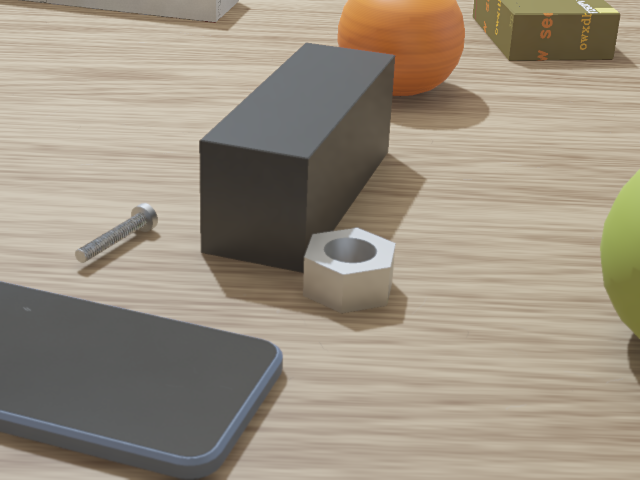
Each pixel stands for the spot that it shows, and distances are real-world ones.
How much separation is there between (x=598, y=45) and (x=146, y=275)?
357 mm

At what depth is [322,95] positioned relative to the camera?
0.485 meters

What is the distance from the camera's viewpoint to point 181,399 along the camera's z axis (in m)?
0.363

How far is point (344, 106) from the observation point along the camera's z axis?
0.475 metres

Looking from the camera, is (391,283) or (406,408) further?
(391,283)

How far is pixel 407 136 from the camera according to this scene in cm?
57.7

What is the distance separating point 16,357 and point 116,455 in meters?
0.059

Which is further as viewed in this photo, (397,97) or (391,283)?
(397,97)

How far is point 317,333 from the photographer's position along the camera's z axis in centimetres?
41.4

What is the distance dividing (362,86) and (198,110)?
0.129 m

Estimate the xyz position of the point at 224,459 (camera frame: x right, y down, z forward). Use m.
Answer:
(-0.029, 0.066, 0.347)

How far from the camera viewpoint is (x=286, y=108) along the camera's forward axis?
471 mm

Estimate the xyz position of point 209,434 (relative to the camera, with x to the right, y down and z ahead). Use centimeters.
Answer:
(-3.3, 5.9, 34.8)

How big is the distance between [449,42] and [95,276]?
0.244 m

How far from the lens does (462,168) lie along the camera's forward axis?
0.545 m

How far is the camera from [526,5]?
0.683 metres

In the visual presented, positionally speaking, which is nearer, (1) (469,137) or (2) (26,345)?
(2) (26,345)

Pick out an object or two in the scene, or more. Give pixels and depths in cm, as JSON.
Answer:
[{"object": "bolt", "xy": [121, 231], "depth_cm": 46.2}, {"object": "box", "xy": [550, 28], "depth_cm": 67.6}]
